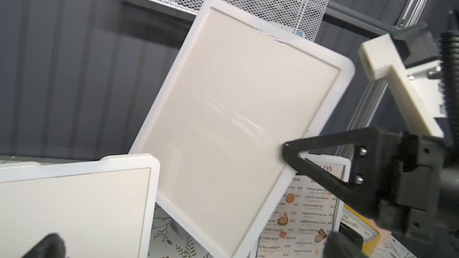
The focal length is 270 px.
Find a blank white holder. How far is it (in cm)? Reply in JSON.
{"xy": [253, 88], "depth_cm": 29.5}
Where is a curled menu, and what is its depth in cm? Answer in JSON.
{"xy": [303, 219], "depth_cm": 41.6}
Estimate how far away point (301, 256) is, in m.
0.420
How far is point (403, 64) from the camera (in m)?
0.202
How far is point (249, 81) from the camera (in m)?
0.298
